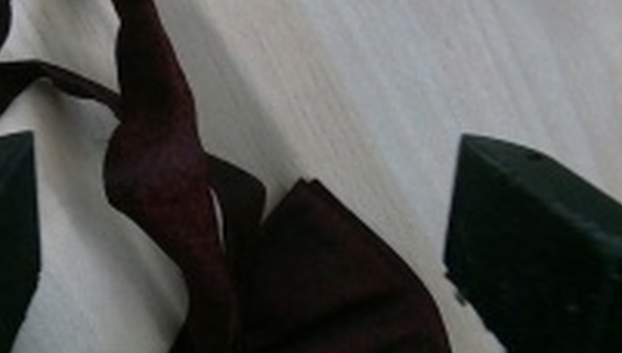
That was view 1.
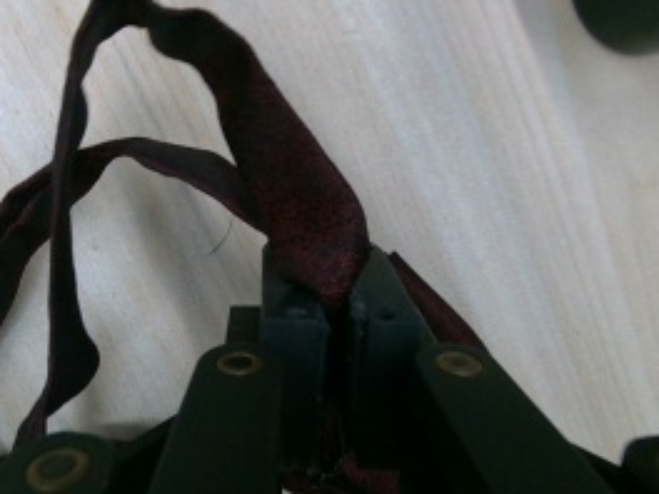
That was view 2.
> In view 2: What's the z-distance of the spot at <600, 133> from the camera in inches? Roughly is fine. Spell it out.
six inches
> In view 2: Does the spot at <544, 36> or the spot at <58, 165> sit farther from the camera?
the spot at <544, 36>
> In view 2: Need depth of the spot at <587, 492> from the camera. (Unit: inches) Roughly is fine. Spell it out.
two inches
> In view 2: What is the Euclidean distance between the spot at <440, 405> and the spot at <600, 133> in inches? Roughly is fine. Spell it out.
four inches
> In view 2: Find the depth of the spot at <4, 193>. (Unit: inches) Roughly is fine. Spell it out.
four inches
